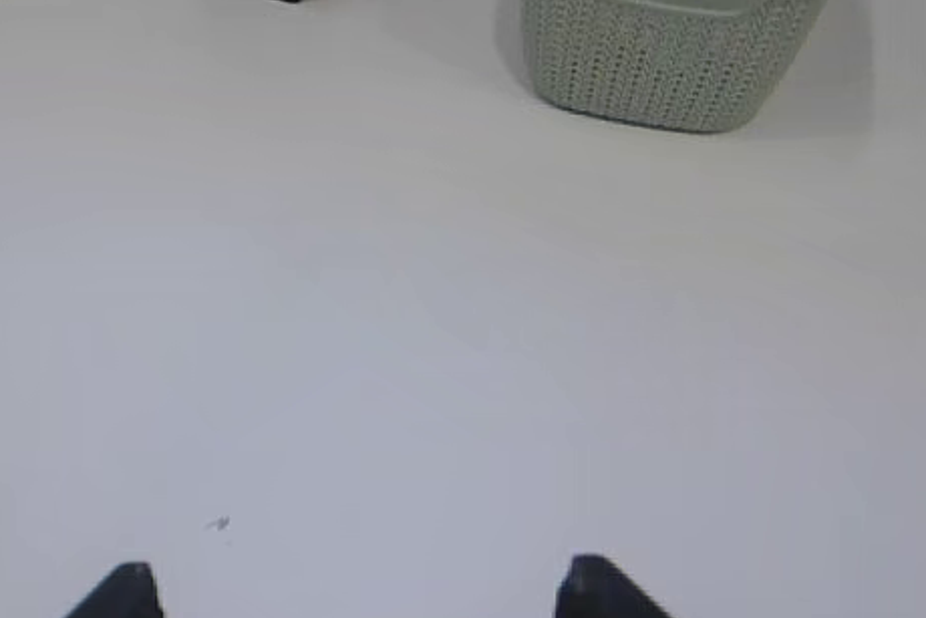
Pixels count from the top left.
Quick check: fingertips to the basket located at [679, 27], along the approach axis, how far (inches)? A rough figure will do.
16
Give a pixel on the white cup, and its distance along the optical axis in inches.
no white cup in view
